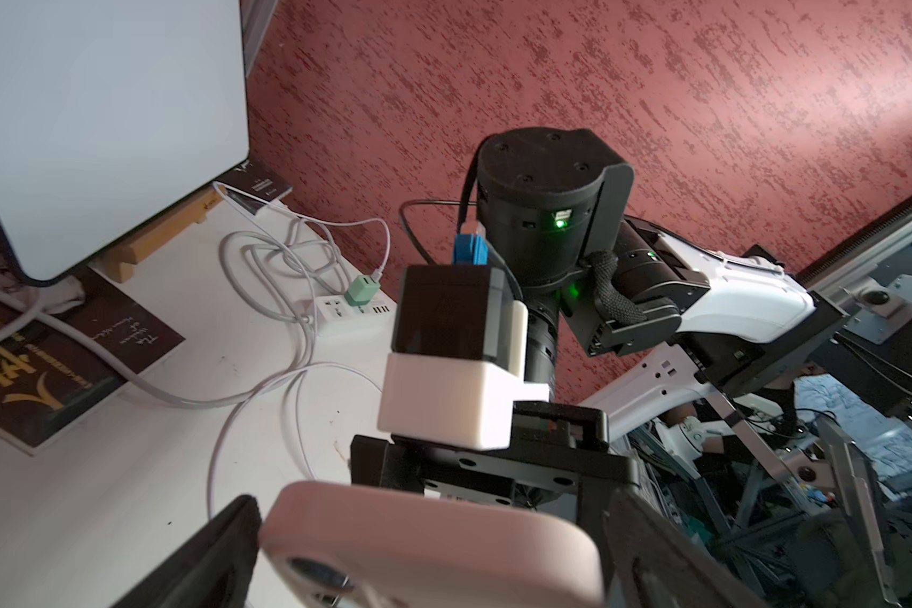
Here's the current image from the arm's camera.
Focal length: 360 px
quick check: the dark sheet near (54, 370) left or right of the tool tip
Left
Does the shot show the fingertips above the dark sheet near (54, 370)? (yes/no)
No
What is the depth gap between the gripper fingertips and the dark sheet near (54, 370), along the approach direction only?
7.2 in
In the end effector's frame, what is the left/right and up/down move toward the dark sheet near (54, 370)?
12.5 in left / 3.7 in down
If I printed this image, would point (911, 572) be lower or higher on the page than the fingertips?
Lower
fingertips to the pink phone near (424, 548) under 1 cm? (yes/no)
No
